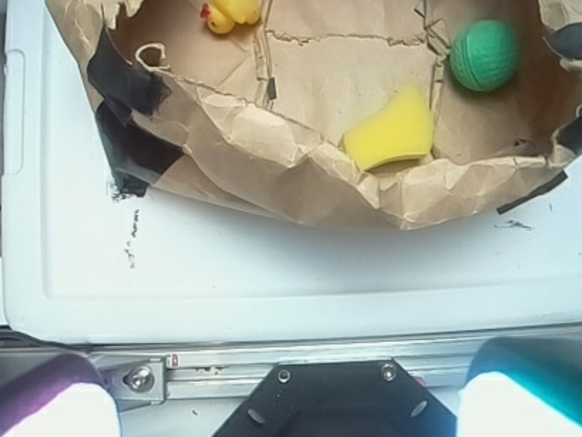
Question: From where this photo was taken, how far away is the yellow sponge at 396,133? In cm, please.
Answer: About 27.1 centimeters

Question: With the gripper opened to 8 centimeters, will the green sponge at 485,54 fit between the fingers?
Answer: Yes

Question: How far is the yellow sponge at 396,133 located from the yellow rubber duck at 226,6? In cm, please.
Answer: About 13.0 centimeters

